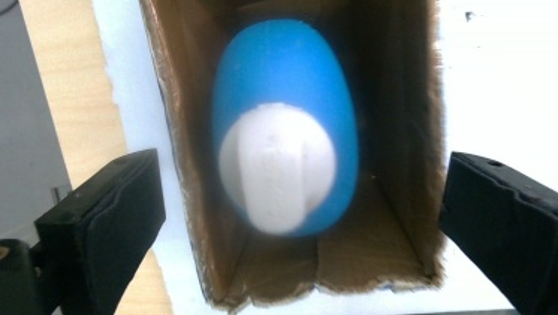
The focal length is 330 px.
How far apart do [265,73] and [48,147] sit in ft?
3.91

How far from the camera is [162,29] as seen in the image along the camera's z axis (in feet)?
0.39

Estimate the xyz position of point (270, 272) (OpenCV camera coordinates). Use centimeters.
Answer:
(-0.4, 5.2, 14.8)

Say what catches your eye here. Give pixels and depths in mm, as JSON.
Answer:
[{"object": "blue bottle", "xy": [289, 100], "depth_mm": 98}]

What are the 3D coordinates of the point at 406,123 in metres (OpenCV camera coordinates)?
(0.054, -0.015, 0.139)

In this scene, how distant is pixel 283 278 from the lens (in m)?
0.14

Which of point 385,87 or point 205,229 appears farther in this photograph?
point 385,87

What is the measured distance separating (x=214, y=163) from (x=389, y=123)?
9.1 cm

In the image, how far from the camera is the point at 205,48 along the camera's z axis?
6.47 inches

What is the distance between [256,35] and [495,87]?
22.9cm

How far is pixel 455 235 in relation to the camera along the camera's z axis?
0.300ft

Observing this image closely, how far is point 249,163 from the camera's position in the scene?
0.08 metres

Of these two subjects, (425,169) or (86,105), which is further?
(86,105)

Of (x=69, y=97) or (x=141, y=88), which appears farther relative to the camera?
(x=69, y=97)

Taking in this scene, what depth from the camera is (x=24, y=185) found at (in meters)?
1.07

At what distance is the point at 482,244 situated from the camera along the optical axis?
82 mm

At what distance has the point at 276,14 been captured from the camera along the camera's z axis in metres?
0.26

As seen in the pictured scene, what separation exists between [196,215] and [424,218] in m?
0.09
